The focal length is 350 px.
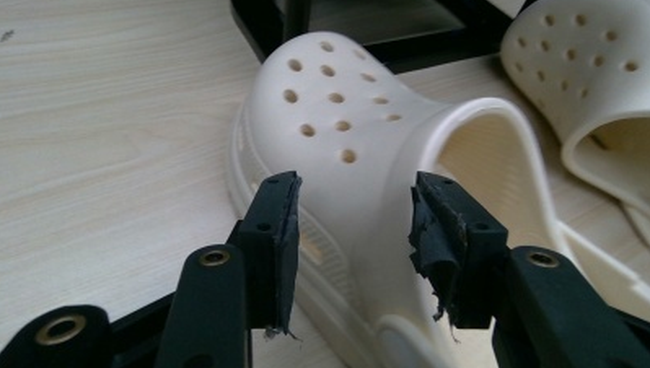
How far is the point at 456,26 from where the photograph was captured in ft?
1.202

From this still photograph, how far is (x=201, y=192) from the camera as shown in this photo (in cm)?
20.7

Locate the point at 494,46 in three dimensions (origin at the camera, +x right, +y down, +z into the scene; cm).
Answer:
(16.5, -13.4, 34.0)

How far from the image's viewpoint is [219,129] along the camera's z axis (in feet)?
0.779

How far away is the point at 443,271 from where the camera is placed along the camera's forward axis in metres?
0.075

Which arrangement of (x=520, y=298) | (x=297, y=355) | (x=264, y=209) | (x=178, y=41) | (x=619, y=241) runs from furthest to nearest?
(x=178, y=41)
(x=619, y=241)
(x=297, y=355)
(x=264, y=209)
(x=520, y=298)

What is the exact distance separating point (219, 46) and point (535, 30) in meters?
0.252

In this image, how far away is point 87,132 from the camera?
8.70 inches

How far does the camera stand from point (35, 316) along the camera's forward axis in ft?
0.516

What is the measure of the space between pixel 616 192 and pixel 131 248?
0.318 meters

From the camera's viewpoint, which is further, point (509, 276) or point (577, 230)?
point (577, 230)

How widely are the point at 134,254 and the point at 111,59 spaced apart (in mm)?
166

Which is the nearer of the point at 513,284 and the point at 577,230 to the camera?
the point at 513,284

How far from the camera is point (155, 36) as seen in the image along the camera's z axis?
287 millimetres

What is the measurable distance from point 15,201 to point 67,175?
26mm

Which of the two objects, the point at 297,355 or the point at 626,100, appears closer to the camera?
the point at 297,355

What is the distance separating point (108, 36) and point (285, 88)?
0.676ft

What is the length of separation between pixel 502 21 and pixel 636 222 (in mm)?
223

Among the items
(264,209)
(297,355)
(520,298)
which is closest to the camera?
(520,298)

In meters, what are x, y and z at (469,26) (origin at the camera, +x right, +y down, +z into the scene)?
(0.150, -0.162, 0.362)

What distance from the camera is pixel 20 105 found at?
226 millimetres

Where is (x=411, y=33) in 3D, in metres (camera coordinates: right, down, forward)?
(0.085, -0.148, 0.347)

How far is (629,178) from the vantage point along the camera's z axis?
0.261 metres
